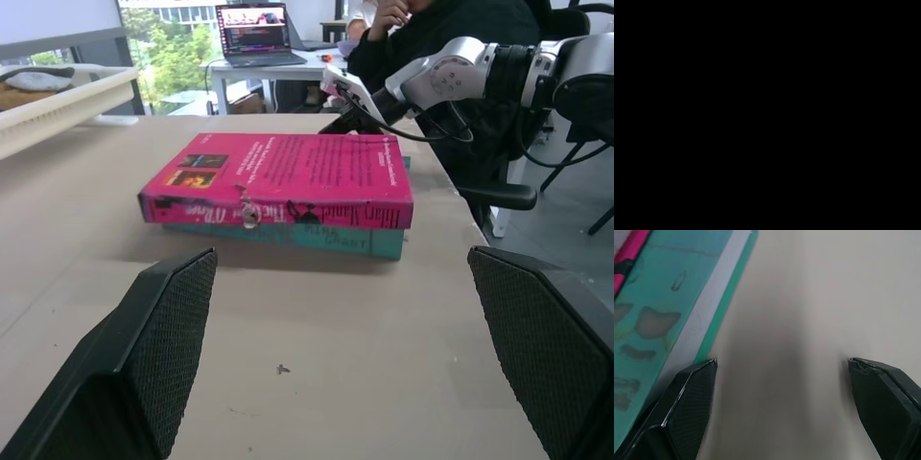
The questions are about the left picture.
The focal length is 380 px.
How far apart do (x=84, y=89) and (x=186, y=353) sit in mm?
642

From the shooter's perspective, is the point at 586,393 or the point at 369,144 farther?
the point at 369,144

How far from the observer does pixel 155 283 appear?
0.073 meters

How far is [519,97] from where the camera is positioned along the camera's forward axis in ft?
1.251

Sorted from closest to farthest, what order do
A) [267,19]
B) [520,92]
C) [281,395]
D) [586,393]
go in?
[586,393]
[281,395]
[520,92]
[267,19]

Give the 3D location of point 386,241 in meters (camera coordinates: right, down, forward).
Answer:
(0.067, 0.008, 0.318)

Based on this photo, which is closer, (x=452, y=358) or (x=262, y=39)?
(x=452, y=358)

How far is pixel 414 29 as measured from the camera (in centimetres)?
88.8

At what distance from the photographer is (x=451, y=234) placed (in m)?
0.351

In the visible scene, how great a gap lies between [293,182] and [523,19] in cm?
78.5

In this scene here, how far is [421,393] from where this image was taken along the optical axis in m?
0.218

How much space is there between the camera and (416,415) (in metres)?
0.207

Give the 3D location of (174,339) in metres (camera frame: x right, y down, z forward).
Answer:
(-0.026, 0.021, 0.072)

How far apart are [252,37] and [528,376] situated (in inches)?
60.06

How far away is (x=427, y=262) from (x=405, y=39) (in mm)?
776

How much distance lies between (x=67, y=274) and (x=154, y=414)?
0.309 metres

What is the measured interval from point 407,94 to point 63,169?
0.456 m

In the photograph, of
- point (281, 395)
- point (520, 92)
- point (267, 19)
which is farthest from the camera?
point (267, 19)

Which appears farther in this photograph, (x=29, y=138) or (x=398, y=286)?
(x=29, y=138)

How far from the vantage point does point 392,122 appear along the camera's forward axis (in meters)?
0.476

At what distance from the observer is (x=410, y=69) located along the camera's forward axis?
44.1 centimetres

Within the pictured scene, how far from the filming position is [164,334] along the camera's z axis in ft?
0.226

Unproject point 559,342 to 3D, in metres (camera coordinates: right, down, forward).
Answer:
(0.045, 0.020, 0.067)
